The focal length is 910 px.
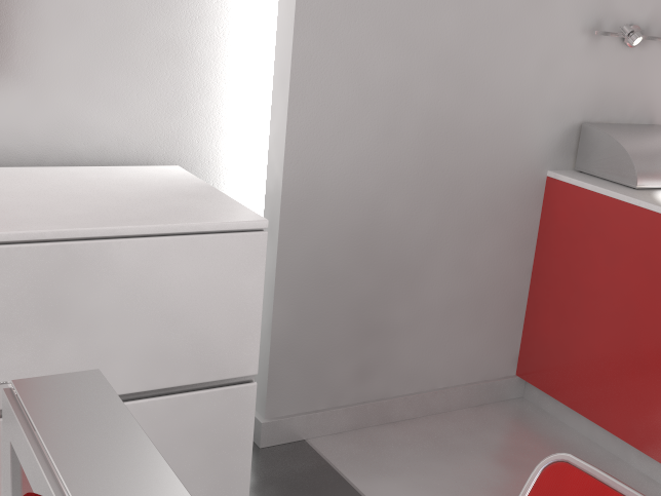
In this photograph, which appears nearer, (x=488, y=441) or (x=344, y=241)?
(x=344, y=241)

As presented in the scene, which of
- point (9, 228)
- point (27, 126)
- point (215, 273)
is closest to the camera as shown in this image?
point (9, 228)

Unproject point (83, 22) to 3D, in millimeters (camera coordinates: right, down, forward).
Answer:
(-656, -603, 2504)

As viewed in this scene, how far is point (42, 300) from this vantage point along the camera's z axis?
1958mm

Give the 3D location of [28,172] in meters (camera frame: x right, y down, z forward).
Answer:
(-0.77, -0.19, 2.41)

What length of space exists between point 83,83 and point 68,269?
30.4 inches

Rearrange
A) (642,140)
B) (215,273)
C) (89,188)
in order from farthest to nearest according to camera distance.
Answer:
(642,140) → (89,188) → (215,273)

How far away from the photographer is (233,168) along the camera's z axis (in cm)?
284

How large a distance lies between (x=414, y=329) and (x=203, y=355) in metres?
1.08

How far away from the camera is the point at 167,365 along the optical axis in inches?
84.4

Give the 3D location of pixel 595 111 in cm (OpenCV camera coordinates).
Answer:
(95, -49, 322)

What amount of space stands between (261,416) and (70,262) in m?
1.13

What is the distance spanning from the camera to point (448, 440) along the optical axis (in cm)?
305

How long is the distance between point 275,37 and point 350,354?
1.03m

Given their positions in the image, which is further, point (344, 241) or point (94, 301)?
point (344, 241)

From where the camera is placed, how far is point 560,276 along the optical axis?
3.16 meters

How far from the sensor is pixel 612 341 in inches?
116

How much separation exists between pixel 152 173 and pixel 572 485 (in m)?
1.66

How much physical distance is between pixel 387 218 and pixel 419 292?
12.2 inches

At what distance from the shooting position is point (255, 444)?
2.93 metres

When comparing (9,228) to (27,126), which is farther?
(27,126)

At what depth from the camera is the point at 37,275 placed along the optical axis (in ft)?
6.36

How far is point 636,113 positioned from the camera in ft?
10.9
